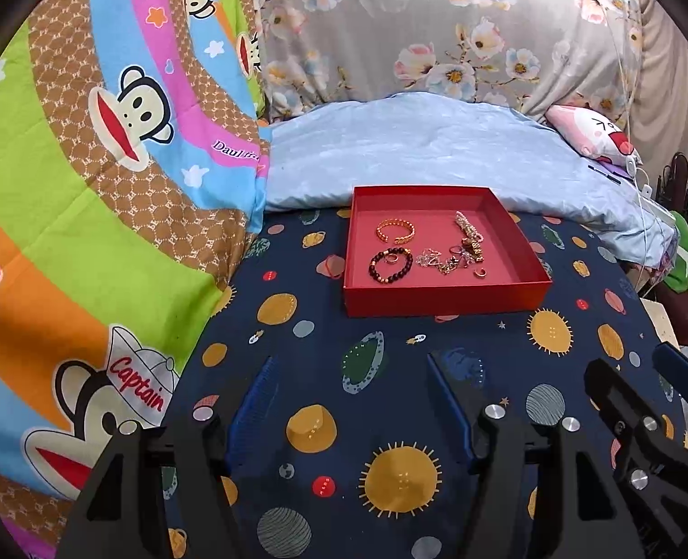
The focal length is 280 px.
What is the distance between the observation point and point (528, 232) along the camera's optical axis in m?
0.405

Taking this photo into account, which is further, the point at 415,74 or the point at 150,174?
the point at 415,74

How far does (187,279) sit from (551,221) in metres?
0.630

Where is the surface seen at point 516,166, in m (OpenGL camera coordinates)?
(0.416, 0.275, -0.541)

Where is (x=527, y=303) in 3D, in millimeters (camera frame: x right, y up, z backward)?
(219, -27, -279)

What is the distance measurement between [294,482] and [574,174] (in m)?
0.899

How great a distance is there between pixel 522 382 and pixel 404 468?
0.147 m

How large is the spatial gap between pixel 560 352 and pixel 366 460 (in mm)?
245

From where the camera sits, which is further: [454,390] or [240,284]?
[240,284]

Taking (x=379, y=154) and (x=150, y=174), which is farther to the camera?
(x=379, y=154)

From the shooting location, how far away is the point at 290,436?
0.222 metres

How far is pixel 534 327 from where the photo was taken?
0.271 meters

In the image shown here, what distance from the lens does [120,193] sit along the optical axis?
0.937 ft

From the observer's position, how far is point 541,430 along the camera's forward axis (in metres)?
0.063

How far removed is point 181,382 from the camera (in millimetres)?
271

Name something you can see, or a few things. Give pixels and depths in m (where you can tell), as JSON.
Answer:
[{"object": "pale blue quilt", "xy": [428, 144], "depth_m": 0.634}, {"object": "dark beaded bracelet", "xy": [391, 264]}, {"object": "shallow red tray", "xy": [443, 298], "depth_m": 0.281}, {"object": "small ring", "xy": [482, 272]}, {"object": "gold cuff bracelet", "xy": [395, 231]}, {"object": "bright monkey-print blanket", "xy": [98, 193]}]

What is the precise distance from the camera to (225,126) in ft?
1.827

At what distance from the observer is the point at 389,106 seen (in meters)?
0.949
